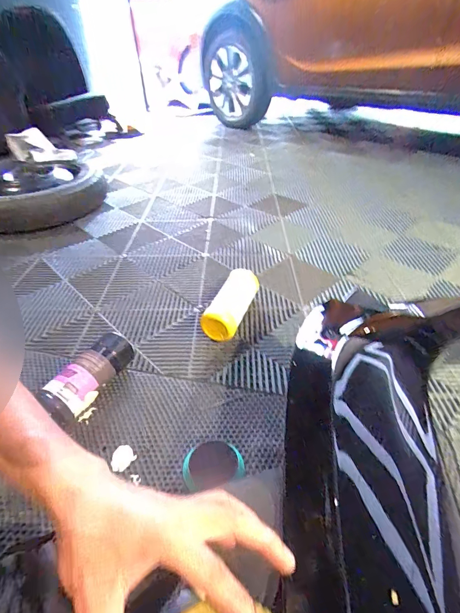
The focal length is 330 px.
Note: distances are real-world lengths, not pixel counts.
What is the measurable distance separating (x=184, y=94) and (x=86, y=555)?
2459 millimetres

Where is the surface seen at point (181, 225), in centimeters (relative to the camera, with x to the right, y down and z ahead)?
(-18.8, -31.6, 128.6)

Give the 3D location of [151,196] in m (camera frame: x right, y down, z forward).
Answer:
(-0.372, -0.520, 1.567)

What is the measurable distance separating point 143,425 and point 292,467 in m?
0.271

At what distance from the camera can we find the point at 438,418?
59.1 cm

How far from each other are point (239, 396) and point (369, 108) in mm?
1937

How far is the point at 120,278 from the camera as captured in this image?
1.060 m

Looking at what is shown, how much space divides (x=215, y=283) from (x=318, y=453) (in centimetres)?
56.8

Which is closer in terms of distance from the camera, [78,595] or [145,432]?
[78,595]

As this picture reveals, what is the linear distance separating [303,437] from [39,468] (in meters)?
0.427

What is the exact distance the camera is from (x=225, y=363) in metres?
0.723

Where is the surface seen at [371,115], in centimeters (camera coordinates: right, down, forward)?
(82.6, -111.3, 193.0)

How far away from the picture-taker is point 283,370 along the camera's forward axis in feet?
2.235

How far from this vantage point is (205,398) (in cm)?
64.5

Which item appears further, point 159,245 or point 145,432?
point 159,245

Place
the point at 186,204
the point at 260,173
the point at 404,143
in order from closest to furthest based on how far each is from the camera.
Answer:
1. the point at 186,204
2. the point at 260,173
3. the point at 404,143

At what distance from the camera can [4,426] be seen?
0.277 meters

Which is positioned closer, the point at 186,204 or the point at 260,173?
the point at 186,204

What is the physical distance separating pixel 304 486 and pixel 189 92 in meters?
2.341

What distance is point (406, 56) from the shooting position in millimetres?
1531

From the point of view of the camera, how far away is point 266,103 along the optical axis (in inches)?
79.73

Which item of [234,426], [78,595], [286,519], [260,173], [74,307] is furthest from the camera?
[260,173]

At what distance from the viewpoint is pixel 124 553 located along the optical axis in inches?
8.45
